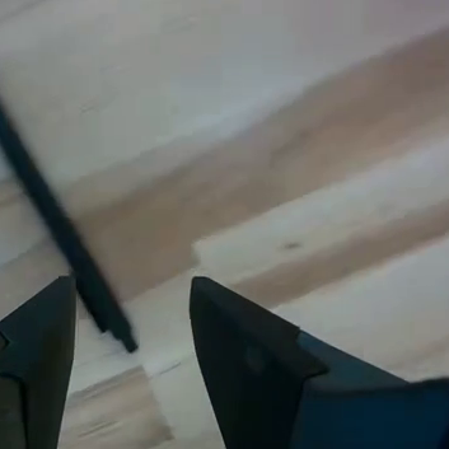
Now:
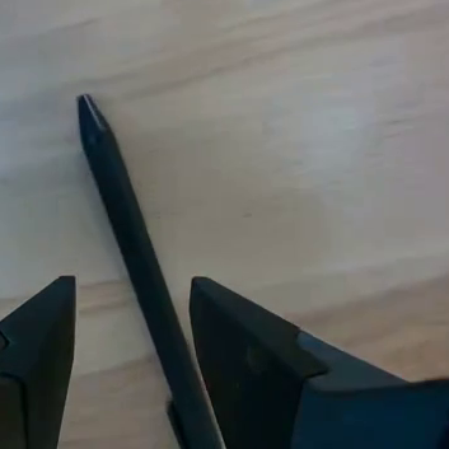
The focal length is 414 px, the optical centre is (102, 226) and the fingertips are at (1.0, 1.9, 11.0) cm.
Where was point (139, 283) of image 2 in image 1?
[32, 186]
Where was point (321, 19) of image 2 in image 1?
out of view
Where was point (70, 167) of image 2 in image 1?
out of view
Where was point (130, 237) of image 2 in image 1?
[16, 145]
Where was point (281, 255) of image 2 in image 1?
[129, 137]
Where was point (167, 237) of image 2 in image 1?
[39, 139]
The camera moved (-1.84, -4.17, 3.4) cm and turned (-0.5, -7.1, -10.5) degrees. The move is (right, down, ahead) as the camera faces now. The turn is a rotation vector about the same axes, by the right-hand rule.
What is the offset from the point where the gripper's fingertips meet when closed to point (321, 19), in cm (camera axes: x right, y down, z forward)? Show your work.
Same point in image 1: out of view, so can't triangulate
Depth ≈ 11.1 cm
Right of the camera = (x - centre x) × depth / focal length = (321 - 102) × 11.1 / 414 = 5.9 cm
Down from the camera = (y - centre y) × depth / focal length = (19 - 226) × 11.1 / 414 = -5.5 cm
From the fingertips = (right, down, depth) - fingertips = (5.9, -5.5, 11.1) - (1.0, 1.9, 11.0) = (4.9, -7.4, 0.1) cm
Would the fingertips close on that exact spot? no
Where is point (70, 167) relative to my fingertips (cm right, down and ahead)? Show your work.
Same point in image 1: out of view, so can't triangulate
Depth ≈ 12.6 cm
Right of the camera = (x - centre x) × depth / focal length = (70 - 102) × 12.6 / 414 = -1.0 cm
Down from the camera = (y - centre y) × depth / focal length = (167 - 226) × 12.6 / 414 = -1.8 cm
From the fingertips = (right, down, depth) - fingertips = (-1.0, -1.8, 12.6) - (1.0, 1.9, 11.0) = (-2.0, -3.7, 1.6) cm
Would the fingertips close on that exact spot? no
